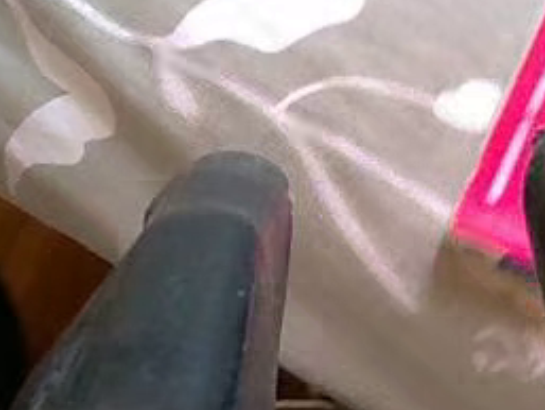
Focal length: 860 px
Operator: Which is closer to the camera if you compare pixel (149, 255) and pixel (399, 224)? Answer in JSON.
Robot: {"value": "pixel (149, 255)"}
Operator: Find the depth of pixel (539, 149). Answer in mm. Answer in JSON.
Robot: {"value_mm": 94}
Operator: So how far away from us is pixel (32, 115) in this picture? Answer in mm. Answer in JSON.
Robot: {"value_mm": 275}
